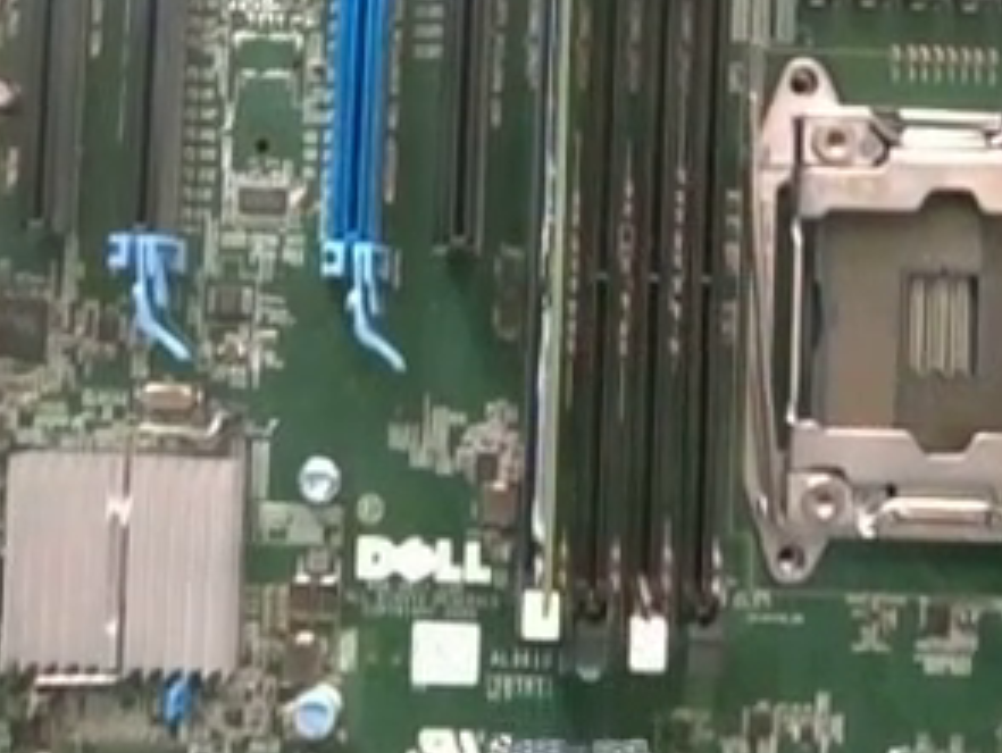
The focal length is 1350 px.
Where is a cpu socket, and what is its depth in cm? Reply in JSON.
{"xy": [932, 311], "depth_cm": 26.4}
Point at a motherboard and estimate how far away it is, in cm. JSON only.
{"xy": [574, 199], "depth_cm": 26.5}
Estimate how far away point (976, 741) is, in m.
0.263
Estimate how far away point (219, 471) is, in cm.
25.9
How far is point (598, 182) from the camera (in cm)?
26.5
